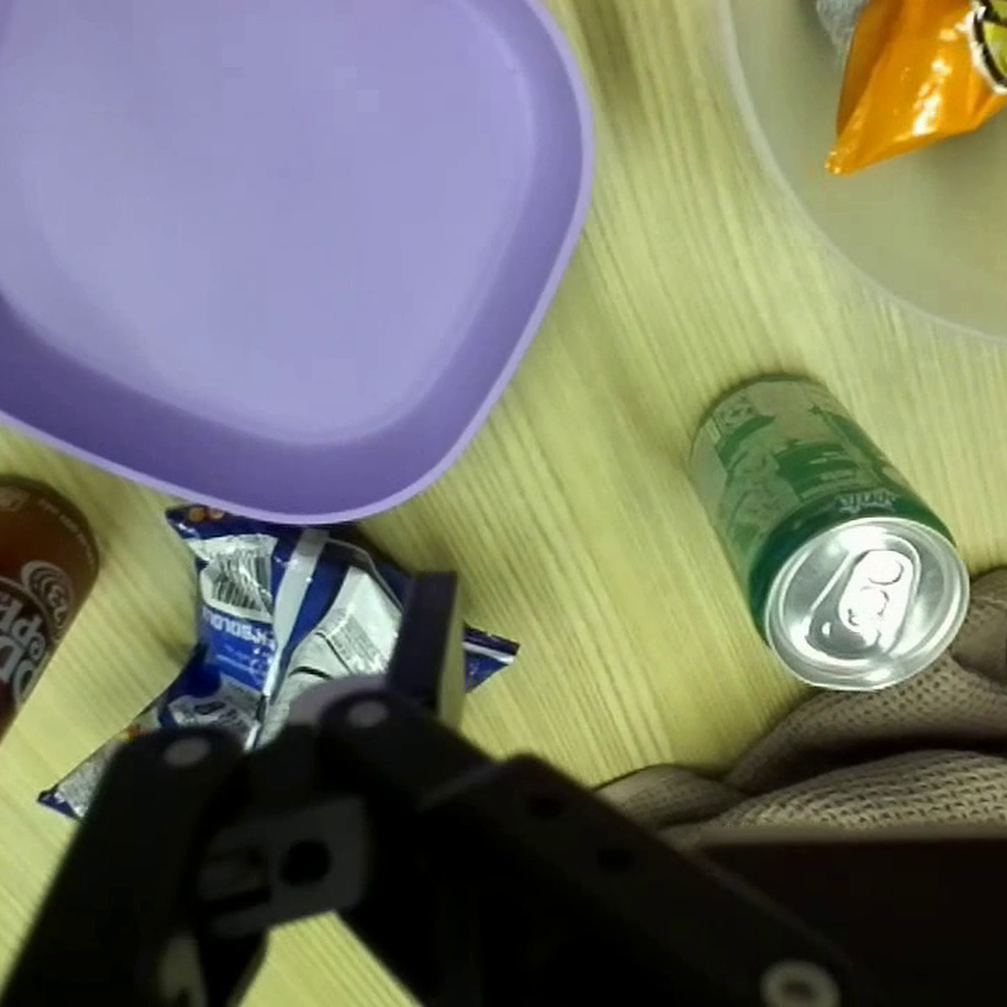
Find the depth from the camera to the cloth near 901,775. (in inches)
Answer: 14.3 in
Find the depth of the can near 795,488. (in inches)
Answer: 10.9 in
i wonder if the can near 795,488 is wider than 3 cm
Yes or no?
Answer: Yes
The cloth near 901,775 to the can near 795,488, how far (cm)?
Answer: 14.7 cm
